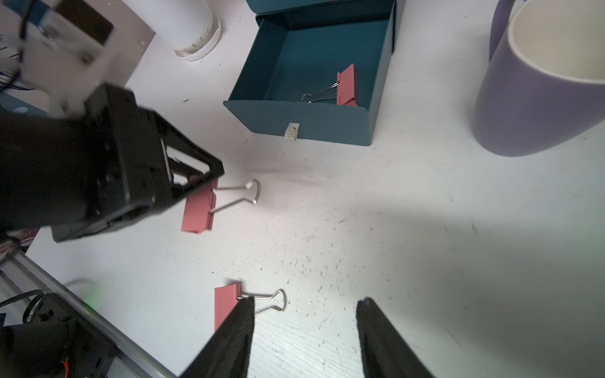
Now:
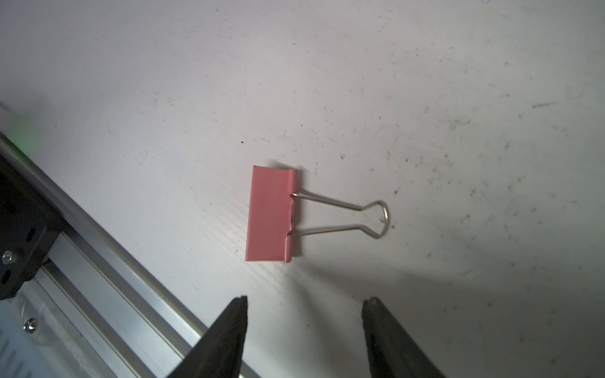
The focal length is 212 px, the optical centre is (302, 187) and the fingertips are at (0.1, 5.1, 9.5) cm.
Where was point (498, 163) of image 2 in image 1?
[329, 255]
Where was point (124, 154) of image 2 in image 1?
[151, 295]
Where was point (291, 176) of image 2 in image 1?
[235, 288]
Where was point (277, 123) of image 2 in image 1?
[229, 257]
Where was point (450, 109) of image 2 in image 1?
[305, 232]
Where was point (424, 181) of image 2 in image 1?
[300, 273]
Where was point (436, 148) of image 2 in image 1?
[302, 254]
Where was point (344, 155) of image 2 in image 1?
[262, 267]
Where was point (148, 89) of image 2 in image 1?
[163, 252]
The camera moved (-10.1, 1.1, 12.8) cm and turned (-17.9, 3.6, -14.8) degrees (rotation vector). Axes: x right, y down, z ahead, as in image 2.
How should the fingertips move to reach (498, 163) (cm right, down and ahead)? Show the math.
Same point in image 1: (329, 255)
Lens distortion: small
Corrected for the turn = (329, 255) rotated by (17.9, -3.6, 14.8) degrees = (306, 190)
Disparity in x = 306 − 498 = -192 px
Pixels from centre = 306 − 302 = 4 px
Depth = (focal length × move right − pixels from centre × move ahead) / disparity = (212 × (-10.1) − 4 × 12.8) / (-192) = (-2141.2 − 51.2) / (-192) = -2192.4 / (-192) = 11.4 cm
Right of the camera = (x − centre x) × depth / focal length = (498 − 302) × 11.4 / 212 = 10.5 cm
Down from the camera = (y − centre y) × depth / focal length = (163 − 187) × 11.4 / 212 = -1.3 cm
From the fingertips = (right, down, depth) − fingertips = (10.5, -1.3, 11.4) − (0.1, 5.1, 9.5) = (10.4, -6.4, 1.9) cm
Between the fingers? no
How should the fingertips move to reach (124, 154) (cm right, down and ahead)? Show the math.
Same point in image 1: (151, 295)
Lens distortion: small, but non-square pixels can throw off triangulation
Depth ≈ 16.8 cm
Right of the camera ≈ -14.2 cm
Down from the camera ≈ -2.4 cm
From the fingertips = (right, down, depth) − fingertips = (-14.2, -2.4, 16.8) − (0.1, 5.1, 9.5) = (-14.3, -7.5, 7.3) cm
Between the fingers? no
